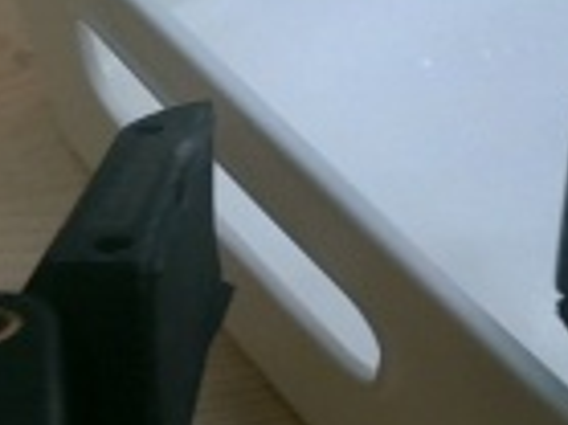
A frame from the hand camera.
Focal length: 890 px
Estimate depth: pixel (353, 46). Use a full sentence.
Pixel (353, 46) appears at a camera distance of 23.3 cm.
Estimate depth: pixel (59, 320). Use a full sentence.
Pixel (59, 320) appears at a camera distance of 7.3 cm.
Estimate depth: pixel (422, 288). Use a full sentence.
Pixel (422, 288) appears at a camera distance of 9.2 cm.
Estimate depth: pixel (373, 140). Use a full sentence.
Pixel (373, 140) appears at a camera distance of 21.6 cm.
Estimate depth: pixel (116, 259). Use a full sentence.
Pixel (116, 259) appears at a camera distance of 7.4 cm.
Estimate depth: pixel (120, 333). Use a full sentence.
Pixel (120, 333) appears at a camera distance of 7.5 cm.
